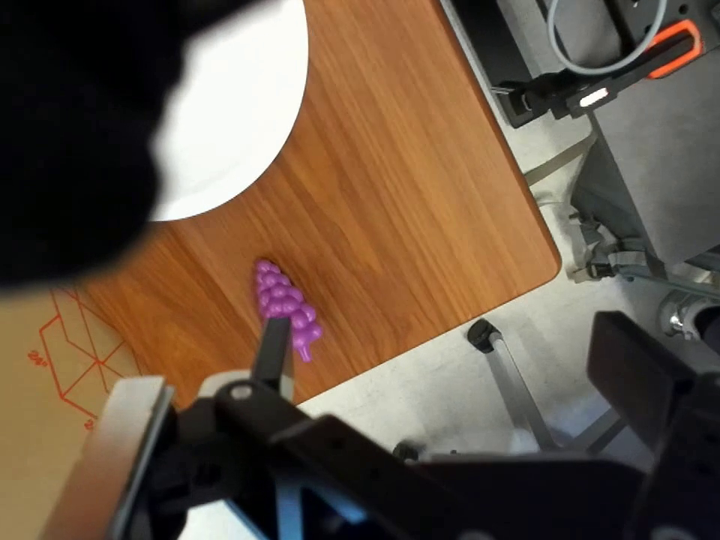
The depth at the desk at (394,188) is forty-one centimetres.
The distance between the lens and the spot at (575,326) is one hundred thirty centimetres.
The grapes at (283,299) lie at roughly forty-two centimetres from the camera.
From the camera's viewpoint, the farther of the spot at (529,176) and the spot at (598,181) is the spot at (529,176).
The image puts the spot at (406,94) at a depth of thirty-nine centimetres.
The range from the camera to the spot at (541,514) is eight centimetres.
Measured point to point, the spot at (598,181) and the grapes at (283,299) are eighty-one centimetres apart.
From the camera's viewpoint, the farther of the spot at (264,426) and the spot at (619,185) is the spot at (619,185).
